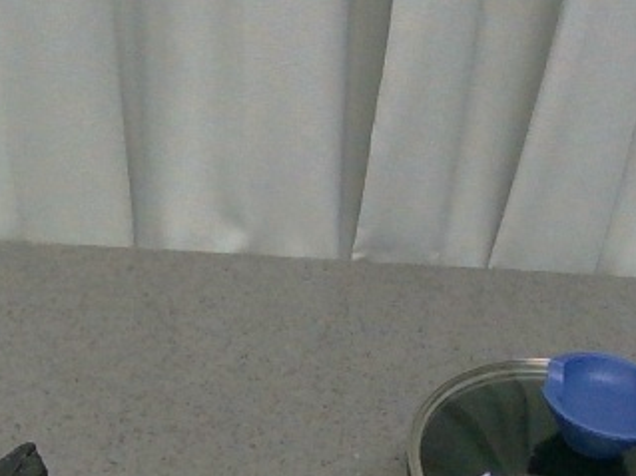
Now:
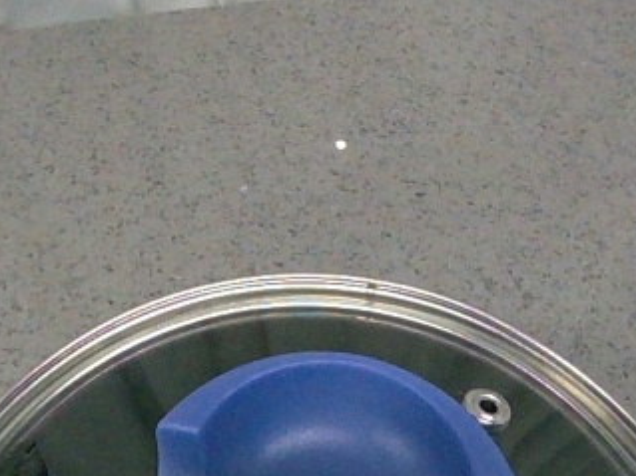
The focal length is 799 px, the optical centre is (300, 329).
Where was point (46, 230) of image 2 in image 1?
[396, 359]
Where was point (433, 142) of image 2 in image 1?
[617, 357]
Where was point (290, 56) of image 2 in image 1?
[531, 300]
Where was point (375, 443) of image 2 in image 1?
[625, 377]
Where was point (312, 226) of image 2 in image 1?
hidden
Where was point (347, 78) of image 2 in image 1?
[566, 317]
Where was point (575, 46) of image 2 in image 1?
out of view
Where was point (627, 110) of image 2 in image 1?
out of view
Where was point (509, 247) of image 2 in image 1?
out of view
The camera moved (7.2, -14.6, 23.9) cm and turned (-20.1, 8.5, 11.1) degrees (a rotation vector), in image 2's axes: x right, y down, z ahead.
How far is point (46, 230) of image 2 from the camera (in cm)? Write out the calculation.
Same point in image 1: (396, 359)
Lens distortion: small
Without the rotation = (396, 359) rotated by (20.1, -8.5, -11.1) degrees = (254, 64)
Parallax in x = 254 - 46 = 208 px
Pixels from centre = 254 - 300 = -46 px
Depth = (focal length * move right - pixels from centre * move ahead) / parallax = (799 * 7.2 - (-46) * 23.9) / 208 = (5752.8 - (-1099.4)) / 208 = 6852.2 / 208 = 32.9 cm
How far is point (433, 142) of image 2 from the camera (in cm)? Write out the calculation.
Same point in image 1: (617, 357)
Lens distortion: small
Without the rotation = (617, 357) rotated by (20.1, -8.5, -11.1) degrees = (473, 22)
Parallax in y = 22 - 142 = -120 px
Pixels from centre = 22 - 329 = -307 px
Depth = (focal length * move down - pixels from centre * move ahead) / parallax = (799 * (-14.6) - (-307) * 23.9) / (-120) = (-11665.4 - (-7337.3)) / (-120) = -4328.1 / (-120) = 36.1 cm
